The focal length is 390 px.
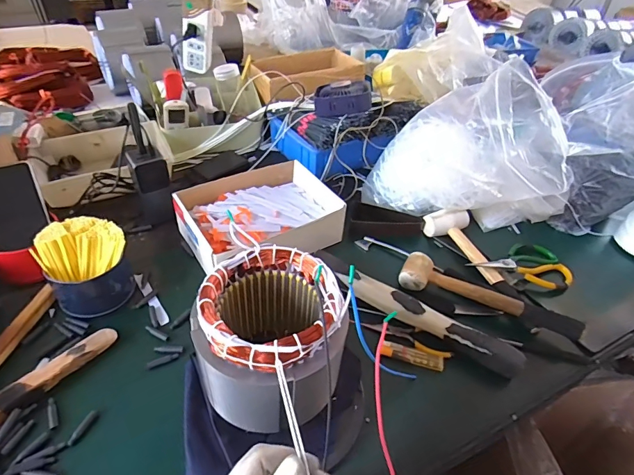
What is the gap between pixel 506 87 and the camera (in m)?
0.579

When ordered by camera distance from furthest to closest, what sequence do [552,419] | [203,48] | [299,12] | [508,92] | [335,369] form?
[299,12] → [552,419] → [203,48] → [508,92] → [335,369]

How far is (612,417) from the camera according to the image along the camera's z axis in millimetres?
957

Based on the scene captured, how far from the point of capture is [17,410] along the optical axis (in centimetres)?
44.0

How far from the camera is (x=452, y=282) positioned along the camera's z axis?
24.35 inches

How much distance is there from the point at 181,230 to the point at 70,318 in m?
0.217

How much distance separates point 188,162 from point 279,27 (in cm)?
72.5

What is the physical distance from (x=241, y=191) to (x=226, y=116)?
25.5cm

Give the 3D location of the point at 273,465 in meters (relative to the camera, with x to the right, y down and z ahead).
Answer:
(-0.033, 0.174, 0.302)

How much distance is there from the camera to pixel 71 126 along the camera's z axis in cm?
86.0

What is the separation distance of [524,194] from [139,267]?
2.010 feet

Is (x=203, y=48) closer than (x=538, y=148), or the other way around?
(x=538, y=148)

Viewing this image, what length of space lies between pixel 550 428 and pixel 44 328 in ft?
3.919

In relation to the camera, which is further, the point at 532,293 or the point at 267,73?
the point at 267,73

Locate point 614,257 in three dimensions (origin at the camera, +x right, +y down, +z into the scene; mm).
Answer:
(573, 38, 759)

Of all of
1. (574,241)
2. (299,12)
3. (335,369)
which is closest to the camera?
(335,369)

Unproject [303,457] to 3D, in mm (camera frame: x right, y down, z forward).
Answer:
(-11, 171, 307)

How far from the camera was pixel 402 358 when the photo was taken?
1.752ft

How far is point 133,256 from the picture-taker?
65.8 centimetres

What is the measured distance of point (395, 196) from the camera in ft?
2.487

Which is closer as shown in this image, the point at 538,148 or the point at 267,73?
the point at 538,148

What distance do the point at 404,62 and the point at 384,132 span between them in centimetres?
32.1

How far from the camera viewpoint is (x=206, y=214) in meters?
0.656
